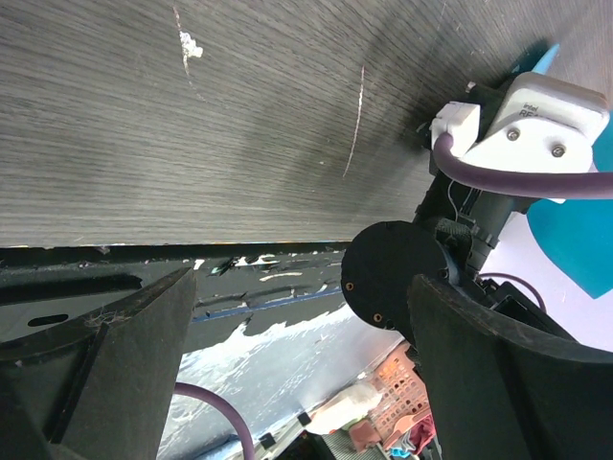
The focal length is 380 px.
[request] Find the depth of the spot at pixel [124, 144].
(A) 15 cm (B) 9 cm
[reply] (A) 15 cm
[request] the depth at the spot at pixel [292, 171]?
(A) 11 cm (B) 22 cm
[reply] (B) 22 cm
[request] please estimate depth for the spot at pixel [326, 303]
(A) 61 cm (B) 41 cm (C) 27 cm
[reply] (B) 41 cm
